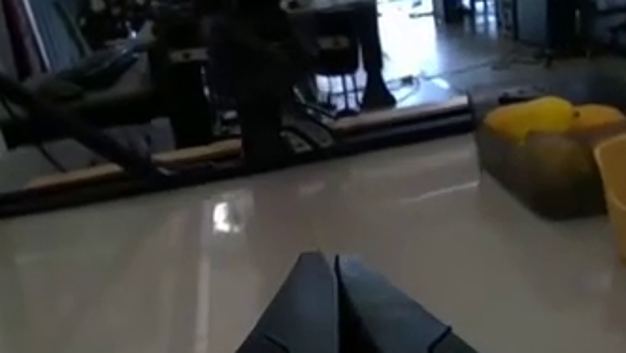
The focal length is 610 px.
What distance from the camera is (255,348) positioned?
0.071 metres

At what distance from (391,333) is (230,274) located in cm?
45.0

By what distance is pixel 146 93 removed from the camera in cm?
109.9

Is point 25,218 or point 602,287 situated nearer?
point 602,287

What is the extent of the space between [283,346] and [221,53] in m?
0.484

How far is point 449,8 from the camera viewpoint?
4860 mm

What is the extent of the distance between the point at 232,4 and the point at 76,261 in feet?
0.933

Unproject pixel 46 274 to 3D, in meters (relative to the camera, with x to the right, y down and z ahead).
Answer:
(-0.252, 0.092, 0.563)

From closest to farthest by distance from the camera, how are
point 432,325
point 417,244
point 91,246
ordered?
point 432,325, point 417,244, point 91,246

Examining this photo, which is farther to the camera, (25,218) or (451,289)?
(25,218)

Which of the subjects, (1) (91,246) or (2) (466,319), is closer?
(2) (466,319)

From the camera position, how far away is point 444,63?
408.6 centimetres

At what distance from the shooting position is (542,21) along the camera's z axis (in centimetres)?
422.3

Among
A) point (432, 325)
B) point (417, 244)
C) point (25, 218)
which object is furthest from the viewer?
point (25, 218)

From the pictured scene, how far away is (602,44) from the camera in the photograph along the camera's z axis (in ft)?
13.441

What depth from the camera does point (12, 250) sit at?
0.625m

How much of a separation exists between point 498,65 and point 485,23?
1.117m

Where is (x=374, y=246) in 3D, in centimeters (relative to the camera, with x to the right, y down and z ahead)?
(5.0, 5.9, 52.4)

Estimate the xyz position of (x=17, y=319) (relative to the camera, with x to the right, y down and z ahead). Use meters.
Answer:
(-0.245, 0.119, 0.492)

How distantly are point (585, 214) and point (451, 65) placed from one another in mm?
3624

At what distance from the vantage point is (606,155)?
17.48 inches

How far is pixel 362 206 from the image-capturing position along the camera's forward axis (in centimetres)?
60.0

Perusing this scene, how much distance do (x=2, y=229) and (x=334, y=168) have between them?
0.389 meters
